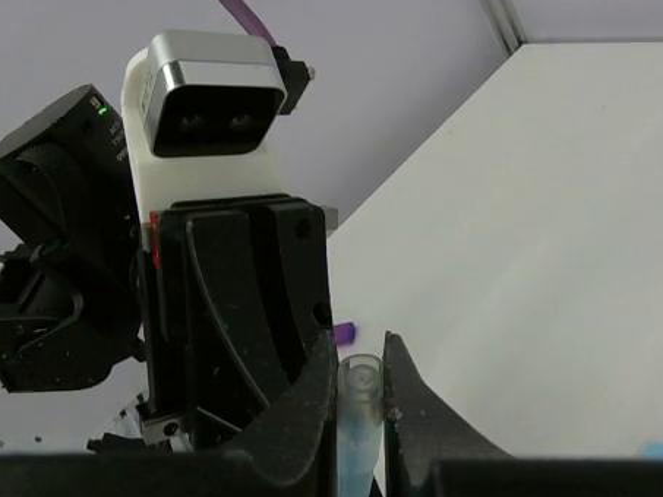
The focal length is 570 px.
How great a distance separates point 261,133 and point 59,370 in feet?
0.601

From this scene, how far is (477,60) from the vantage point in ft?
2.953

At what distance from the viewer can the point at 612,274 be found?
47.2 cm

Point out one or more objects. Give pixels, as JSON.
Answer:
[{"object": "purple cap", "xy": [346, 335]}, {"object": "clear pale-blue cap", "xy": [362, 386]}]

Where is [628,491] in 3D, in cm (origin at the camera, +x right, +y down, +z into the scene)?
(1.7, 1.4, 3.1)

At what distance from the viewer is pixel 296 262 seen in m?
0.213

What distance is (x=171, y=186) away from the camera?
0.215 metres

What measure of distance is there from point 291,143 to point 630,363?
1.733 ft

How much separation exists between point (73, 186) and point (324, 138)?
58.3 cm

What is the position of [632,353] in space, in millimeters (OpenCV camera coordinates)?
(228, 79, 413)

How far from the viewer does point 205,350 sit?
0.685 ft

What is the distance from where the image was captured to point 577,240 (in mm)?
522

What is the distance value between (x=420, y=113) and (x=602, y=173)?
14.40 inches

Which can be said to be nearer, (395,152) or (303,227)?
(303,227)

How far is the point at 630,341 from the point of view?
42.1 cm

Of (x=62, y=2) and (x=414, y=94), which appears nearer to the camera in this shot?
(x=62, y=2)

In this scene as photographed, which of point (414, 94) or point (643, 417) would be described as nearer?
point (643, 417)

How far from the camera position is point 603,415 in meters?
0.392
